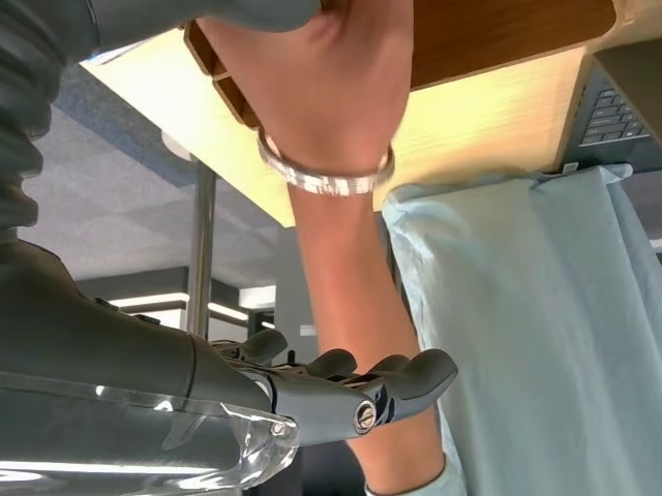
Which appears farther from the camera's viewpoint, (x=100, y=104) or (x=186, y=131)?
(x=100, y=104)

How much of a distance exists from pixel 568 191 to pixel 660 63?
218 millimetres

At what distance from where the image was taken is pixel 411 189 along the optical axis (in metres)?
0.61

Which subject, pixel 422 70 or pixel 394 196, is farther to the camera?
pixel 394 196

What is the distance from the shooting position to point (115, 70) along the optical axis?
39.8 cm

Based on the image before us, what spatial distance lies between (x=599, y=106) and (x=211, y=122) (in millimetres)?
405

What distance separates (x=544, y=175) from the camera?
0.58m

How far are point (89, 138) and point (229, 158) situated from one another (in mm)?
1473

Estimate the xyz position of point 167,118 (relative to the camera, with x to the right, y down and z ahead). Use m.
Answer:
(-0.171, -0.135, 0.465)

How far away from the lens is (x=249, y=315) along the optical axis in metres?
3.86

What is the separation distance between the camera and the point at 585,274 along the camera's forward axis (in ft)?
1.63

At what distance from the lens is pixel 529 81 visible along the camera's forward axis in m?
0.43

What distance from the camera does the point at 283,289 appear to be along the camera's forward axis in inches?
47.99

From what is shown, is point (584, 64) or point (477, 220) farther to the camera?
point (477, 220)

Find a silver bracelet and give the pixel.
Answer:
(326,182)

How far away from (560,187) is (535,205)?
0.04 meters

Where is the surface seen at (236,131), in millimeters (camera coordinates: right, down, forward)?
(-106, -130, 500)

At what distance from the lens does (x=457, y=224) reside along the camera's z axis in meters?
0.56
